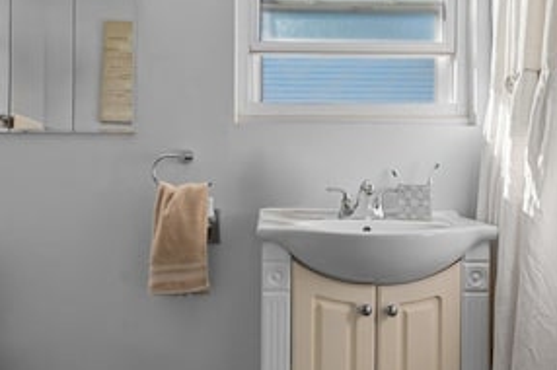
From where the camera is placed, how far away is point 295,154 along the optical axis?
2.06 meters

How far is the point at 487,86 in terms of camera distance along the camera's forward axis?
2.06 m

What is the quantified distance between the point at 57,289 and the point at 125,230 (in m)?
0.31

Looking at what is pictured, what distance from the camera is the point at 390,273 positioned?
1578 millimetres

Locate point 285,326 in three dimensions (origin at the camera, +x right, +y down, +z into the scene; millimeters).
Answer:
(19, 390, 1617)

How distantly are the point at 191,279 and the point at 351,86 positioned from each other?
0.90 metres

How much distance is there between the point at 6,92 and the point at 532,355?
1.80 metres

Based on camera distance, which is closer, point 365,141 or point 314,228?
point 314,228

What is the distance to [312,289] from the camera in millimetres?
1616

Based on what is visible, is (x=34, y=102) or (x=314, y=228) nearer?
(x=314, y=228)

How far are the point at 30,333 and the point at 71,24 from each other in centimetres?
107

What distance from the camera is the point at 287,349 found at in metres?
1.62

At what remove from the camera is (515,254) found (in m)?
1.58

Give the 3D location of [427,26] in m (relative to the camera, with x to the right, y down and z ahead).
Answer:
(0.55, -0.59, 2.16)

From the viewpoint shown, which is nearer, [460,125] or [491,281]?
[491,281]

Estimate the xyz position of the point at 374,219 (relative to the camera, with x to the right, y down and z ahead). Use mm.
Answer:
(316, 112, 1921)

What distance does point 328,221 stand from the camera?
1.88m

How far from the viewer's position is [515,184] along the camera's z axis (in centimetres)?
162

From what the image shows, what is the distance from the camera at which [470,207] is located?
2078 mm

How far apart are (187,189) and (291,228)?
1.40 feet

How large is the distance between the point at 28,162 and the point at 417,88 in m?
1.41
